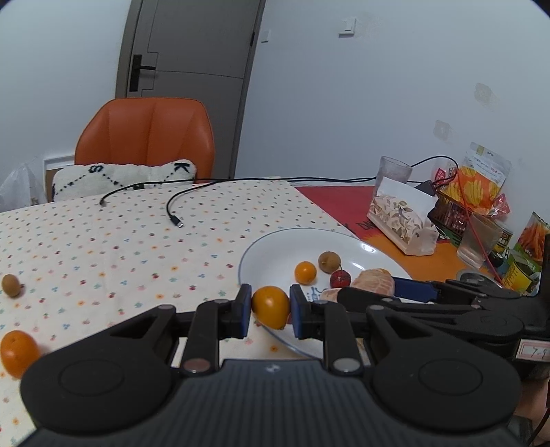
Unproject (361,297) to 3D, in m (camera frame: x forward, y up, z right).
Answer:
(0.171, -0.049, 0.064)

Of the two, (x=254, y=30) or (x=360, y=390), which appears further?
(x=254, y=30)

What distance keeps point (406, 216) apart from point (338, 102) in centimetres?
79.2

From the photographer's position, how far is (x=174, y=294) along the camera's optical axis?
0.25 m

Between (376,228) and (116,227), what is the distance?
18.16 inches

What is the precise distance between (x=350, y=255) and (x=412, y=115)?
70.4cm

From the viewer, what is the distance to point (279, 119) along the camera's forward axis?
135.5 centimetres

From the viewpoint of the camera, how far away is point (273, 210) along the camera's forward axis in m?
0.46

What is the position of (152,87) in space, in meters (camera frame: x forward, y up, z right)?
(1.258, 0.864, -0.732)

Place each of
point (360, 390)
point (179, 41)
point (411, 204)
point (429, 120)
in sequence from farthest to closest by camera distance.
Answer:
point (179, 41) > point (429, 120) > point (411, 204) > point (360, 390)

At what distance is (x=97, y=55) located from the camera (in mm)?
954

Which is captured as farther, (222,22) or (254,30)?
(254,30)

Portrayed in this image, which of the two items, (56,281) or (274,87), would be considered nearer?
(56,281)

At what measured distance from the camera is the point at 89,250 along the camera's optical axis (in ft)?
0.88

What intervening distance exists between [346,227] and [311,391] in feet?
1.42

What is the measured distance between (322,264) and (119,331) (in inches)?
10.25

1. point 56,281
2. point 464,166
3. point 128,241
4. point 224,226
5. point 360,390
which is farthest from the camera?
point 464,166

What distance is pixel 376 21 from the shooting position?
717 mm

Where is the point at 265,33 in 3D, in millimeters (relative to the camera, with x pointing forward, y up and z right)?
(1323, 1298, -48)

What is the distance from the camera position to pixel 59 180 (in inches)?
21.93

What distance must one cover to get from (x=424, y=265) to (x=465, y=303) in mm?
254

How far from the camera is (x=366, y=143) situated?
921mm

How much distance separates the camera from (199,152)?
72.2 cm
